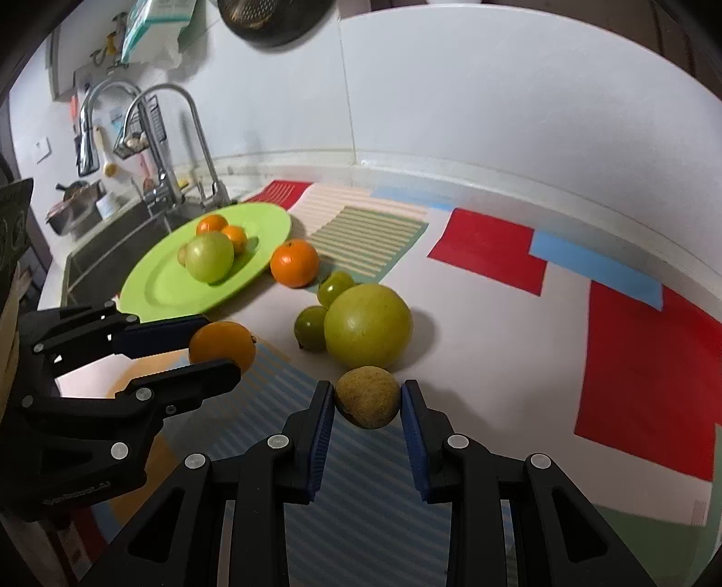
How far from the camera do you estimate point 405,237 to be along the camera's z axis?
0.267 m

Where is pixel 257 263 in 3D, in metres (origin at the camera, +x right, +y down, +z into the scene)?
(-0.092, -0.028, 0.240)

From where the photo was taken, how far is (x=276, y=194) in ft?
1.271

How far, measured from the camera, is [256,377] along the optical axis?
0.561 ft

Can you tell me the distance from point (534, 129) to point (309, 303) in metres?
0.265

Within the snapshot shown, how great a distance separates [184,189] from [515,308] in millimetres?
784

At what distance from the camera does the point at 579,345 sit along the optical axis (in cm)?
15.6

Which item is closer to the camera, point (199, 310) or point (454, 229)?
point (199, 310)

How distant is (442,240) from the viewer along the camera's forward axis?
25.7cm

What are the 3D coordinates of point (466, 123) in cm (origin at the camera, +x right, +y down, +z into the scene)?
(10.6, -17.6, 23.7)

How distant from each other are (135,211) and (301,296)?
0.872 meters

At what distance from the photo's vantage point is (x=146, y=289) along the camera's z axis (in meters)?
0.253

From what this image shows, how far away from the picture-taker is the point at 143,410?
73 mm

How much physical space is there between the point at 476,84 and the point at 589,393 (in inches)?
11.00

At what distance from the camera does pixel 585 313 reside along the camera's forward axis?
17.4 centimetres

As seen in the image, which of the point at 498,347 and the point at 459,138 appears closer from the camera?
the point at 498,347

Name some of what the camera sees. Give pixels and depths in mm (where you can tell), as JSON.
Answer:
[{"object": "big yellow-green fruit", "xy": [369, 326], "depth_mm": 142}, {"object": "small brown fruit", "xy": [369, 398], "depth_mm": 105}, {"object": "sink", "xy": [102, 254]}]

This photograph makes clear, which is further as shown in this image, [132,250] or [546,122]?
[132,250]
